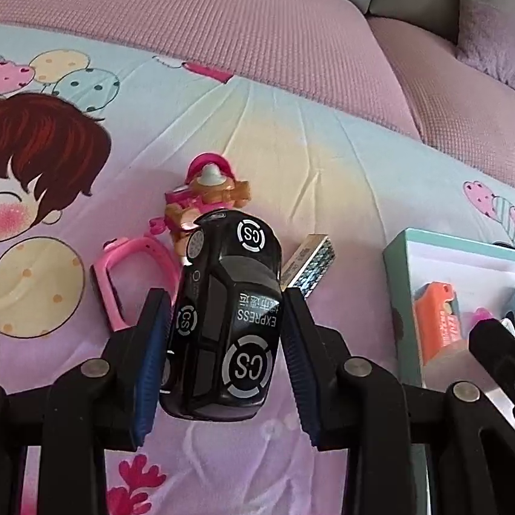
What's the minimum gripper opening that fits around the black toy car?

About 3.3cm.

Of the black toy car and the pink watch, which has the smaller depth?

The black toy car.

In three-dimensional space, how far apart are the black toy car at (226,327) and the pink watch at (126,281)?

About 12.4cm.

